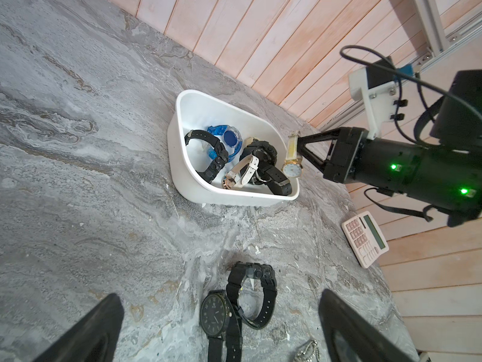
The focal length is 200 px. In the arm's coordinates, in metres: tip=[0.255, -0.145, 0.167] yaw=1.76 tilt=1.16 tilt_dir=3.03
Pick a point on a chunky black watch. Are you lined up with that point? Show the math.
Chunky black watch: at (254, 270)
Where the gripper would land if lowered straight down: (131, 317)
Error right in the picture ≈ 0.126 m
Error up in the picture ≈ 0.049 m
Picture right, in the arm's axes = (cos(yaw), sin(yaw)) = (cos(1.76), sin(1.76)) = (-0.188, 0.982)
Picture up, in the arm's axes = (-sin(yaw), cos(yaw)) = (-0.982, -0.188)
Move = error right × picture right + error up × picture up = 0.126 × (-0.188, 0.982) + 0.049 × (-0.982, -0.188) = (-0.072, 0.115) m
Target = tip + move = (0.255, -0.145) + (-0.072, 0.115) = (0.183, -0.030) m
Length of the move = √((-0.072)² + 0.115²) = 0.136 m
Lined up (within 0.02 m)? 0.136 ≥ 0.02, so no
